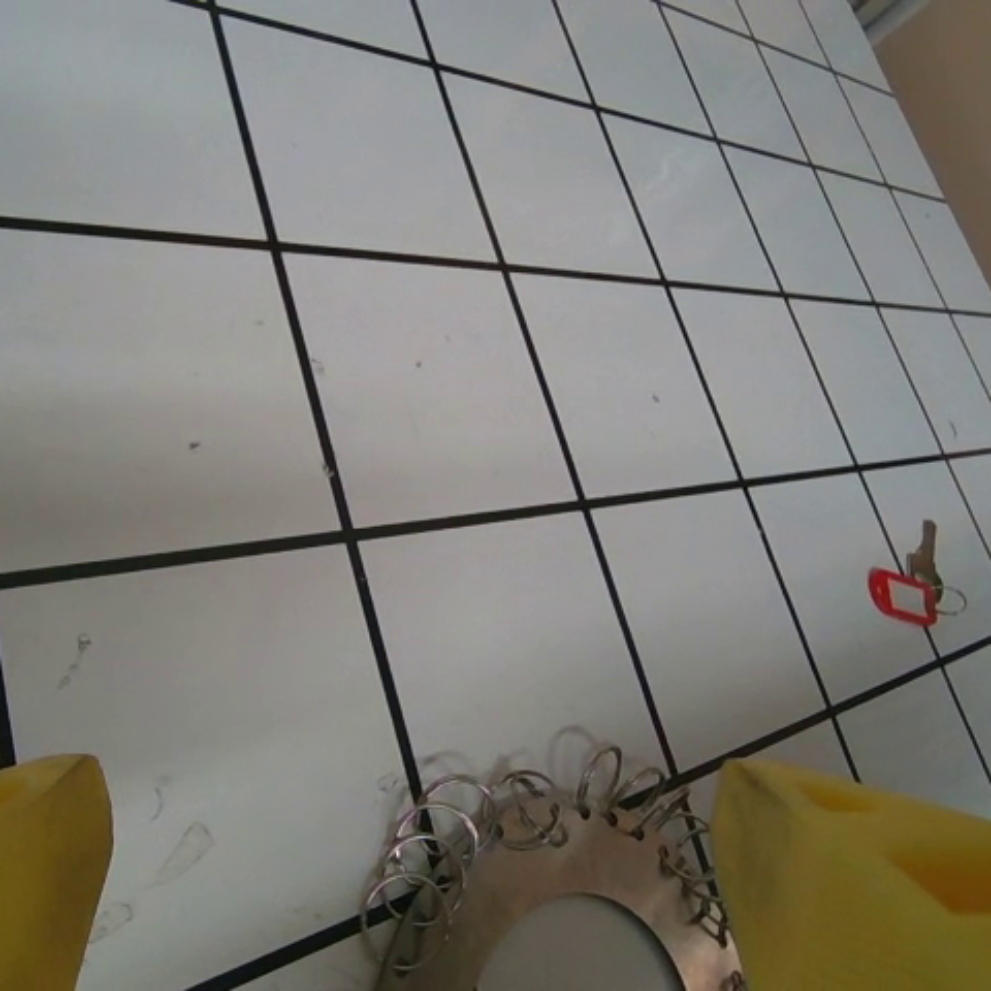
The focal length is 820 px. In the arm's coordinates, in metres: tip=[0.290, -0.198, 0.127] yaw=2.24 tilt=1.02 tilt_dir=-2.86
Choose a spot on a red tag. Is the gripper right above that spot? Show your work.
Red tag: at (901, 597)
Going straight down, the gripper lands at: (135, 842)
Error right in the picture: about 0.344 m
Error up in the picture: about 0.116 m
Picture right, in the arm's axes = (cos(yaw), sin(yaw)) = (cos(2.24), sin(2.24)) = (-0.620, 0.784)
Picture up, in the arm's axes = (-sin(yaw), cos(yaw)) = (-0.784, -0.620)
Move = error right * picture right + error up * picture up = 0.344 * (-0.620, 0.784) + 0.116 * (-0.784, -0.620) = (-0.304, 0.198) m
Goal = tip + move = (0.290, -0.198) + (-0.304, 0.198) = (-0.014, 0.000) m
Distance to move = sqrt((-0.304)^2 + 0.198^2) = 0.363 m
Lined up (within 0.02 m)? 0.363 >= 0.02, so no
